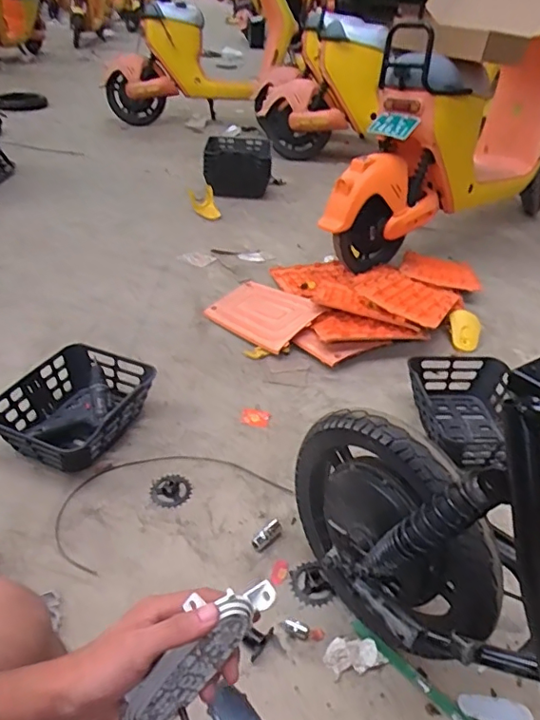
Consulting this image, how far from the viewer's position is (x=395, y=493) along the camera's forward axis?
30.08 inches

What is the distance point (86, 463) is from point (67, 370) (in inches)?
10.93

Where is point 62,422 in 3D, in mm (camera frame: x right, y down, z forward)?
(-478, 143, 1225)

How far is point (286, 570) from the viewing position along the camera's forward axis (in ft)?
3.256

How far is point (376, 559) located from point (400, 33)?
5.673 ft

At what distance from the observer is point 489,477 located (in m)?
0.517

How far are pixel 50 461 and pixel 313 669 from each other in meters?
0.673

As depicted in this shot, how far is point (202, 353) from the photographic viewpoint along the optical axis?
1515 mm

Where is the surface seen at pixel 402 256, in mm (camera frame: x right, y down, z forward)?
(518, -403, 2078)

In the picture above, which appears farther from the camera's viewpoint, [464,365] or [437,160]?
[437,160]

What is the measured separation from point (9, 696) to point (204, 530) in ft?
2.324

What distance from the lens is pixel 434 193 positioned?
1.903m

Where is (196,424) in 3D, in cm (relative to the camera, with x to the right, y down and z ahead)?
(-17.9, 15.6, 129.0)

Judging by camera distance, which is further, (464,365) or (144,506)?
(464,365)

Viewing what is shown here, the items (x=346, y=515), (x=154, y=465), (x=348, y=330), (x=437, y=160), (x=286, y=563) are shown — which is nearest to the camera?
(x=346, y=515)

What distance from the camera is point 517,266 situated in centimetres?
202.7

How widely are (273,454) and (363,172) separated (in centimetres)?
100.6

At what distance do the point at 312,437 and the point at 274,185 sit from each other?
2.152 meters

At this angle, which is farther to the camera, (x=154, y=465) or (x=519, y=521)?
(x=154, y=465)

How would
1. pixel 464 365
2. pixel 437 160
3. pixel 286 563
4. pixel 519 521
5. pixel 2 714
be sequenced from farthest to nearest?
1. pixel 437 160
2. pixel 464 365
3. pixel 286 563
4. pixel 519 521
5. pixel 2 714

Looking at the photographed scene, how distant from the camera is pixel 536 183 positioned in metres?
2.320

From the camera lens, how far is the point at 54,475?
1.153m

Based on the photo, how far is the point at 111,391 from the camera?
1.333 metres
